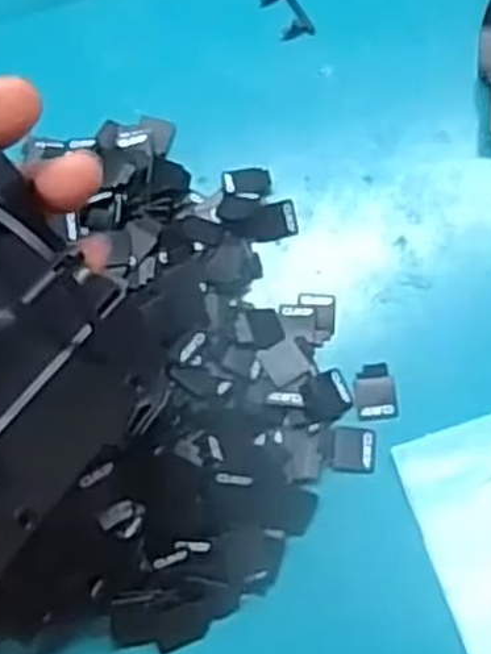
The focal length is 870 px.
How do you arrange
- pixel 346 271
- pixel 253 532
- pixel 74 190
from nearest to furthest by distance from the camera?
1. pixel 74 190
2. pixel 253 532
3. pixel 346 271

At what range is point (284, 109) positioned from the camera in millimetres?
342

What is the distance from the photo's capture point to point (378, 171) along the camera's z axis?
0.332m

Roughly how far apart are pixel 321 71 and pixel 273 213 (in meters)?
0.069

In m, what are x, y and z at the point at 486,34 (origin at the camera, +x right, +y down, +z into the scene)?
(0.101, -0.122, 0.343)

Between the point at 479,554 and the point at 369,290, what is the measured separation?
95 mm

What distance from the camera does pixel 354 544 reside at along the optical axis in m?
0.298

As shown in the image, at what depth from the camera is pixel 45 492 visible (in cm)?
23.2

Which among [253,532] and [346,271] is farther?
[346,271]

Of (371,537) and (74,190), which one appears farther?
(371,537)

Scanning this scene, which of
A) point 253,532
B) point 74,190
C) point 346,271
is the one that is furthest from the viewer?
point 346,271

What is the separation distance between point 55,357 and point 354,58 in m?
0.188

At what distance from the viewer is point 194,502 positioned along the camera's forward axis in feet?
0.947

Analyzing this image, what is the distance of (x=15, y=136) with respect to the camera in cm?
22.5

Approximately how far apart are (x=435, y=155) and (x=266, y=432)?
4.97 inches

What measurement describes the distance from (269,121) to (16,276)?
0.147m

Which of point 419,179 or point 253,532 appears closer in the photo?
point 253,532

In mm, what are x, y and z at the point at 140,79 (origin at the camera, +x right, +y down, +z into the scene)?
(-44, -102, 349)

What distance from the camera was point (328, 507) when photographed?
298mm

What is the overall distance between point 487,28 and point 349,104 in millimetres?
69

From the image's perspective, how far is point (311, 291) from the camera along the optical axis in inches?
12.60

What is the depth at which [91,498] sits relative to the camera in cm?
28.9

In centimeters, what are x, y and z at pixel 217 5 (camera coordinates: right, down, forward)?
(-1.2, -13.9, 36.0)
